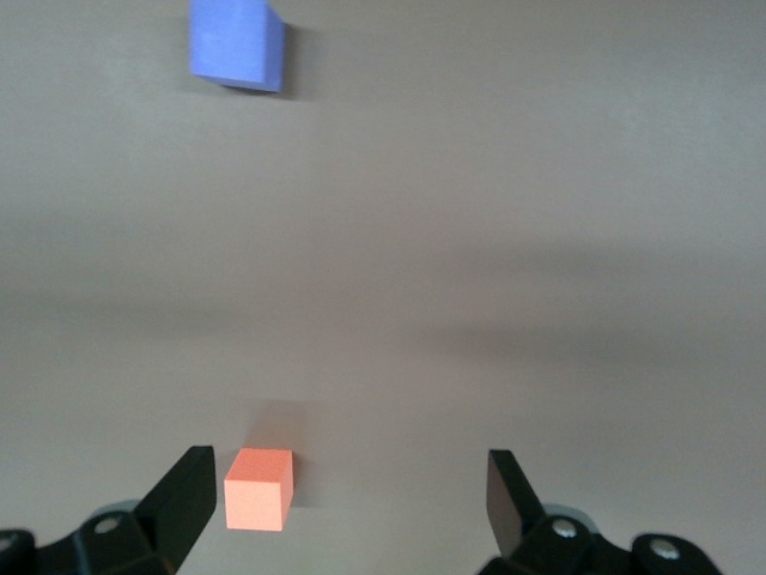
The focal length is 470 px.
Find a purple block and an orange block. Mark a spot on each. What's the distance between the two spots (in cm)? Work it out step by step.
Purple block: at (237, 41), depth: about 36.5 cm
Orange block: at (260, 489), depth: about 48.8 cm
Offset across the image: about 40.9 cm
Depth offset = 48.8 - 36.5 = 12.3 cm
Straight-line distance = sqrt(offset across the image^2 + depth offset^2) = sqrt(40.9^2 + 12.3^2) = 42.7 cm
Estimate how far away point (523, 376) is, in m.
0.511
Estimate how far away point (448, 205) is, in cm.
46.0
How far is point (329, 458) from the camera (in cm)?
54.3
